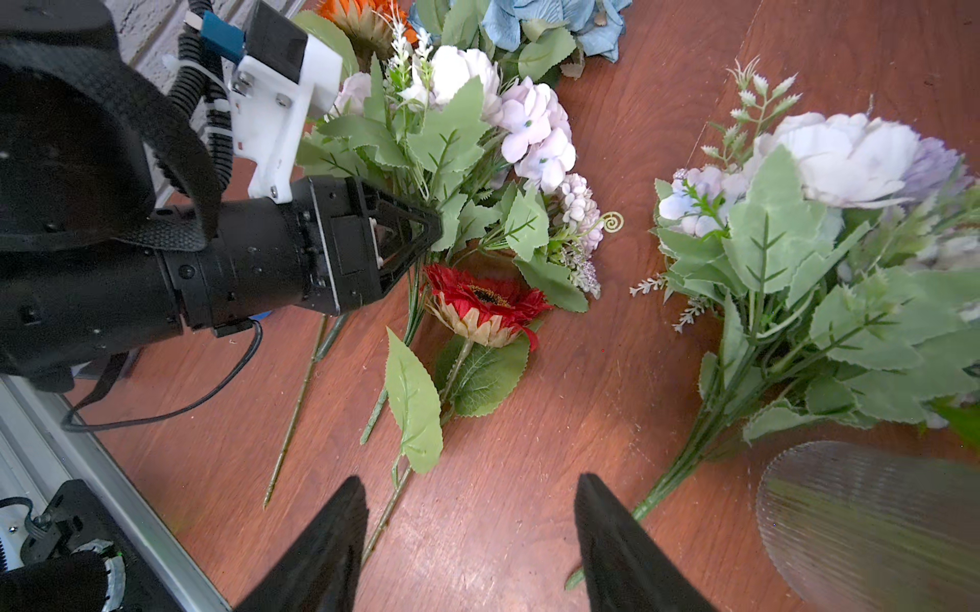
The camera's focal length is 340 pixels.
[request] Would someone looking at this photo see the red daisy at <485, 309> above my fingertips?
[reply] Yes.
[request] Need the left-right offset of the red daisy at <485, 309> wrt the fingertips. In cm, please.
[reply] Relative to the jaws, the side-to-side position of the red daisy at <485, 309> is 1.1 centimeters to the right.
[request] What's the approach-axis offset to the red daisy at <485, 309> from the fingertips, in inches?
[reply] Projected onto the approach axis, the distance from the fingertips to the red daisy at <485, 309> comes to 4.8 inches.
